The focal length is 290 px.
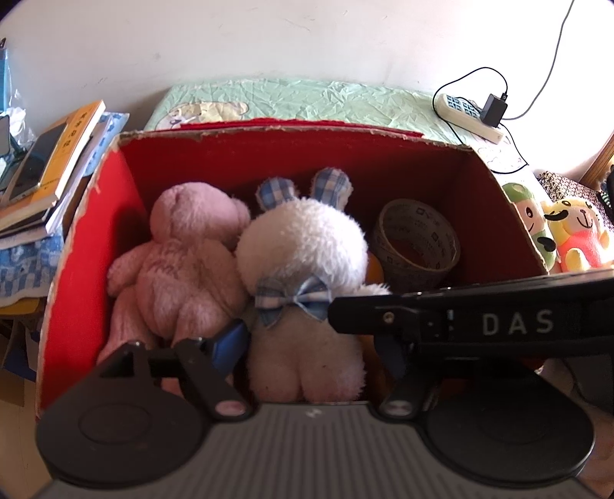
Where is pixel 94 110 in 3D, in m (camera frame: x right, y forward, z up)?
(-0.388, 0.336, 0.252)

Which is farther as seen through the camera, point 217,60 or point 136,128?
point 136,128

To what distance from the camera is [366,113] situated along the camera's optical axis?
46.7 cm

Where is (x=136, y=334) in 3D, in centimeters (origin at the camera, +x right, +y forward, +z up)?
(-10.4, 13.7, -4.6)

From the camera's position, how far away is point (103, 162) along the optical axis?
138 mm

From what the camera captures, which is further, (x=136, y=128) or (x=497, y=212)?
(x=136, y=128)

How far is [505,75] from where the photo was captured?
0.53 metres

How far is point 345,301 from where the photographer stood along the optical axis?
0.12 metres

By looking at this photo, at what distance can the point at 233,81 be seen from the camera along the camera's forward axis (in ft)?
1.58

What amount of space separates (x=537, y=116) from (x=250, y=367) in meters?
1.04

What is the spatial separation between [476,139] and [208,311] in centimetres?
59.8

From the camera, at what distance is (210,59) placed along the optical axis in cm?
44.3

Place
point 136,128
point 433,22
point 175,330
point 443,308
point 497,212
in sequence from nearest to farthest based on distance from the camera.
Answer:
point 443,308
point 175,330
point 497,212
point 433,22
point 136,128

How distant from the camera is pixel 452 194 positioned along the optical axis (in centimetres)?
24.6

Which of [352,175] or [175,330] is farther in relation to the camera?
[352,175]

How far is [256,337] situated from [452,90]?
0.73 meters

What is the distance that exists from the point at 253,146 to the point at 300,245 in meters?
0.09

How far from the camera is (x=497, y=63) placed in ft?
1.64

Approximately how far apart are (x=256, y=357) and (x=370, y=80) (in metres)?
0.62

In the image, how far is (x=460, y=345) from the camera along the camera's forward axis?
75 millimetres

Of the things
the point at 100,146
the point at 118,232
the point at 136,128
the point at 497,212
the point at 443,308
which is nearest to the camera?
the point at 443,308

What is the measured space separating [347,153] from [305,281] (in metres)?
0.11

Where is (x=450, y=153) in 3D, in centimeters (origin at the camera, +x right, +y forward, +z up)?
(11.5, 21.5, 8.7)
